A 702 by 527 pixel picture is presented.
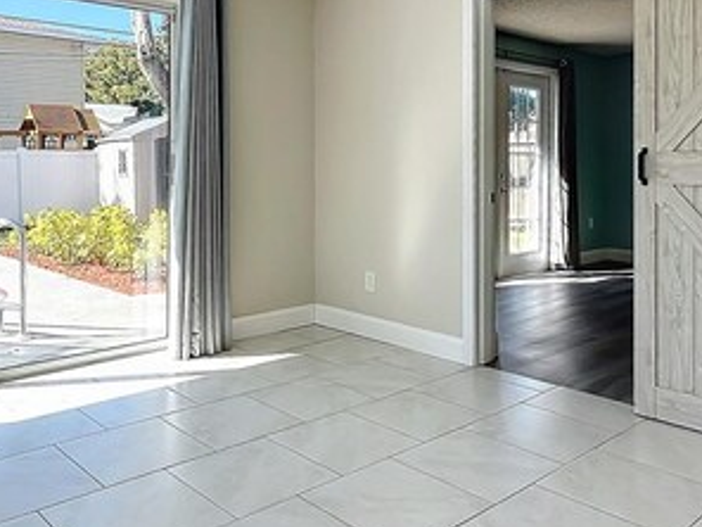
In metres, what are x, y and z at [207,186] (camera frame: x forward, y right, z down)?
(4.29, -0.93, -0.50)

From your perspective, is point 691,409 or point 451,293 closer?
point 691,409

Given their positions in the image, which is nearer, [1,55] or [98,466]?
[98,466]

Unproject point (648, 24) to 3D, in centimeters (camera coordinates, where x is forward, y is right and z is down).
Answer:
(331, 139, -113)

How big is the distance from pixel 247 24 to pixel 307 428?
2.81 metres

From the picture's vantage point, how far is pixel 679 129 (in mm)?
3274

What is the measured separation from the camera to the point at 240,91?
4.59 m

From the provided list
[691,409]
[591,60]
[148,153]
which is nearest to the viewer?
[691,409]

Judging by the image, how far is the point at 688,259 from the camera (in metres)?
3.31

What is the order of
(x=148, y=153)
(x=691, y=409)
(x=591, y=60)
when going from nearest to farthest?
(x=691, y=409) → (x=148, y=153) → (x=591, y=60)

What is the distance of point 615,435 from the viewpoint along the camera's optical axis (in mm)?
3255

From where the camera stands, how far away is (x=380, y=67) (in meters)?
4.63

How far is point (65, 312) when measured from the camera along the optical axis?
411cm

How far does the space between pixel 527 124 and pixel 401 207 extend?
3660mm

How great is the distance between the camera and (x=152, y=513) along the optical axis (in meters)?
2.40

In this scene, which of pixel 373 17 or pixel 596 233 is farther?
pixel 596 233

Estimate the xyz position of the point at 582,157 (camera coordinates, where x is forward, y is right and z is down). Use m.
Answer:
(8.32, 2.69, -1.27)

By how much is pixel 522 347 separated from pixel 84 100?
128 inches

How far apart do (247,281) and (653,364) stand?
2.58 m

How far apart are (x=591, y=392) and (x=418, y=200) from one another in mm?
1531

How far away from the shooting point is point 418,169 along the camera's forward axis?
450 cm

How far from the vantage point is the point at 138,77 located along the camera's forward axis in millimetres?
4184

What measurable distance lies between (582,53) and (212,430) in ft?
22.3
